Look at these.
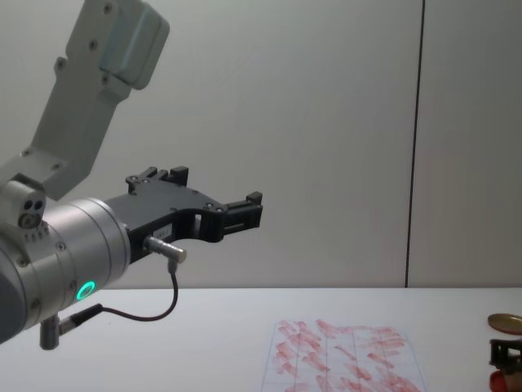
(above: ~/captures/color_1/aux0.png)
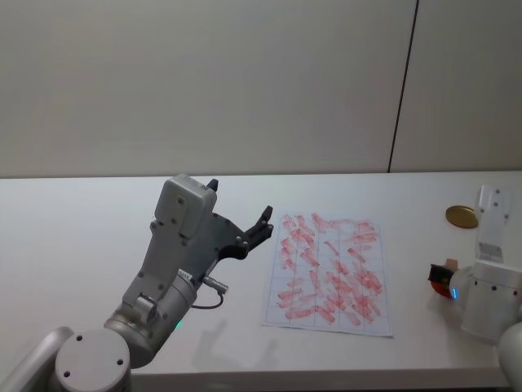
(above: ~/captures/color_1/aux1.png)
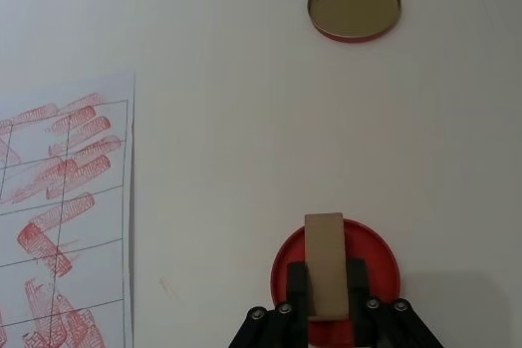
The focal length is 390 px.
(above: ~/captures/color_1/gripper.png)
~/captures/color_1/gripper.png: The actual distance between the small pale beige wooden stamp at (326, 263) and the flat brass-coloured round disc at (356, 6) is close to 20.0 centimetres.
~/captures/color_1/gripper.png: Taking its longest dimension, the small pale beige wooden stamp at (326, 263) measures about 4.3 centimetres.
